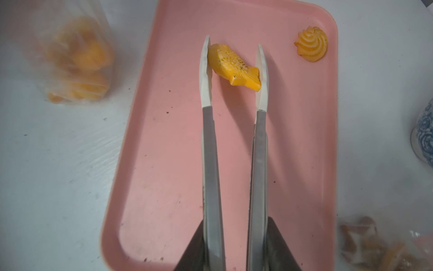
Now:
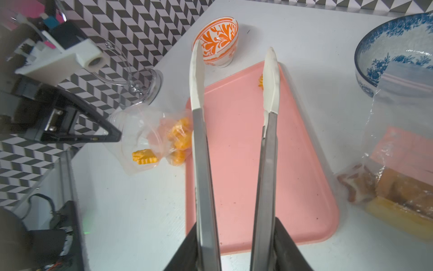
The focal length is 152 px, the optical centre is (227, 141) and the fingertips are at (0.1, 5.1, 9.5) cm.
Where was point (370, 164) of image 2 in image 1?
[386, 231]
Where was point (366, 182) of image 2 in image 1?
[374, 249]
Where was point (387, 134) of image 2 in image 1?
out of view
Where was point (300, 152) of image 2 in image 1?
[313, 173]
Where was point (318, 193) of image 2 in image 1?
[314, 234]
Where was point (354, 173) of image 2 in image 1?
[359, 226]
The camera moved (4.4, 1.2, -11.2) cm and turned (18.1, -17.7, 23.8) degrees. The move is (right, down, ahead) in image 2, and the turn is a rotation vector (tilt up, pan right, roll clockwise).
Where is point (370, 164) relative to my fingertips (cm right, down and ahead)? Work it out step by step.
Same point in image 1: (386, 231)
Lens distortion: small
Corrected for the turn = (386, 231) rotated by (-18.1, 17.7, -23.8) degrees = (717, 238)
Disparity in x = 717 - 370 = 347 px
Pixels from centre = 717 - 227 = 490 px
Depth = (focal length * move right - pixels from centre * move ahead) / disparity = (152 * 4.4 - 490 * (-11.2)) / 347 = (668.8 - (-5488)) / 347 = 6156.8 / 347 = 17.7 cm
Right of the camera ~ 16.7 cm
Down from the camera ~ 2.5 cm
From the fingertips = (right, down, depth) - fingertips = (16.7, 2.5, 17.7) - (0.1, 5.1, 9.5) = (16.6, -2.6, 8.2) cm
Between the fingers? no
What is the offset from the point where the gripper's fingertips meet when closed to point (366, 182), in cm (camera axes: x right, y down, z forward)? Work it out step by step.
Same point in image 1: (374, 249)
Lens distortion: small
Corrected for the turn = (374, 249) rotated by (-18.1, 17.7, -23.8) degrees = (735, 292)
Disparity in x = 735 - 366 = 369 px
Pixels from centre = 735 - 227 = 508 px
Depth = (focal length * move right - pixels from centre * move ahead) / disparity = (152 * 4.4 - 508 * (-11.2)) / 369 = (668.8 - (-5689.6)) / 369 = 6358.4 / 369 = 17.2 cm
Right of the camera ~ 15.8 cm
Down from the camera ~ 4.3 cm
From the fingertips = (right, down, depth) - fingertips = (15.8, 4.3, 17.2) - (0.1, 5.1, 9.5) = (15.7, -0.8, 7.7) cm
Between the fingers? no
